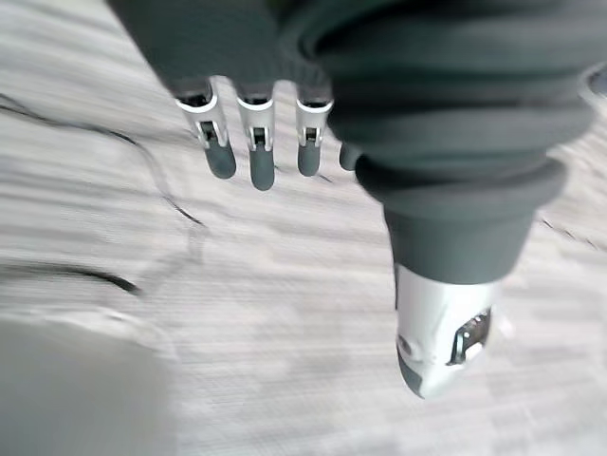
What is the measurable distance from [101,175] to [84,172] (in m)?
0.026

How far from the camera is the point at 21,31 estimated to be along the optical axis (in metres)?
0.513

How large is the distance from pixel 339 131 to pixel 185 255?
0.554m

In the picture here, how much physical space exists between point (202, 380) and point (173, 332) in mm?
104

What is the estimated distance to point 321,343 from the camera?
0.642 m

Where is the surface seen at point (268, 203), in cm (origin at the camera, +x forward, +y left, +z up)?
(63.7, 9.5, 7.2)

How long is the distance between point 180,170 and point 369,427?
700 millimetres

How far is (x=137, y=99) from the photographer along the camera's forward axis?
1.873 feet

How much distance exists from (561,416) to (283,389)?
3.170 feet

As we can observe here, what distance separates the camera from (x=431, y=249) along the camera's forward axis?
0.208 feet

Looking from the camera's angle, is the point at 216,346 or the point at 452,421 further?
the point at 452,421

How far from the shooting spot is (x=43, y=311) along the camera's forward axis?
1.483 feet

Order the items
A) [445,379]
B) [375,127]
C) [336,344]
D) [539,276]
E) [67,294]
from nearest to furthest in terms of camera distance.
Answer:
[375,127], [445,379], [67,294], [336,344], [539,276]

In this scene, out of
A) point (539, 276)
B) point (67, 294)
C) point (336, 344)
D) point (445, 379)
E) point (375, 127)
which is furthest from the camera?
point (539, 276)

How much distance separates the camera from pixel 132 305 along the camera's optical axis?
0.503m

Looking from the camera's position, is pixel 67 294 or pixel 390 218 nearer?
pixel 390 218

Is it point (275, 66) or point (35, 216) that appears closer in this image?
point (275, 66)

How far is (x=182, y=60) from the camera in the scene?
6.5 cm

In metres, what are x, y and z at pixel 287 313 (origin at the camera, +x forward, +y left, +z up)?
(0.621, 0.051, -0.166)

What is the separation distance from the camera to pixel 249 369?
0.572 meters

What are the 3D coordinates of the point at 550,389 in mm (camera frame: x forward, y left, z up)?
(916, -768, -493)

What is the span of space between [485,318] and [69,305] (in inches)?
23.47

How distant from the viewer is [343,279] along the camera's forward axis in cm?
68.4
